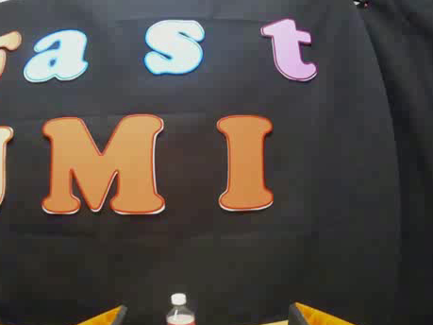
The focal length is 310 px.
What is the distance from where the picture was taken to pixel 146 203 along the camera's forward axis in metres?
0.79

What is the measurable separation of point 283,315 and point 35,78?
111.3 cm

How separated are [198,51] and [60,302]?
93.8 centimetres

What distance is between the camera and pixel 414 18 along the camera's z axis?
79.0 cm

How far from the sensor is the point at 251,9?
3.111 feet

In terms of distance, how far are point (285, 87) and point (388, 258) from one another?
0.69 metres

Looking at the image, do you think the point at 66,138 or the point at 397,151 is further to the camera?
the point at 397,151

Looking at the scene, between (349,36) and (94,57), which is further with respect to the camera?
(349,36)

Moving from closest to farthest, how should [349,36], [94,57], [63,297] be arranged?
[63,297] < [94,57] < [349,36]

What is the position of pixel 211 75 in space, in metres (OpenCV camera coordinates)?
(-0.015, -0.296, 0.879)

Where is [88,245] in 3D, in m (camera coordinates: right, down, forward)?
(-0.344, 0.250, 0.750)

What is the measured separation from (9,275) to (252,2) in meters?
1.29

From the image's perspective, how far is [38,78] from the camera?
32.02 inches

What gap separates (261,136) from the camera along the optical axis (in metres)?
0.86

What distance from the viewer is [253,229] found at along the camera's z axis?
2.684ft

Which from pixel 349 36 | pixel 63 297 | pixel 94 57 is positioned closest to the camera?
pixel 63 297

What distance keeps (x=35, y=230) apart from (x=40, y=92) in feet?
1.52

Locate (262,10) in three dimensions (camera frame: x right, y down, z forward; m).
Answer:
(0.164, -0.611, 0.954)

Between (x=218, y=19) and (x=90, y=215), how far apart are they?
79.5 centimetres

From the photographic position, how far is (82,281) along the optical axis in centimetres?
72.9

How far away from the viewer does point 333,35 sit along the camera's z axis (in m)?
0.97

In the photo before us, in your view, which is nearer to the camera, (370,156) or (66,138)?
(66,138)

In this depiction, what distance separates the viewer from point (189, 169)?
0.82 meters
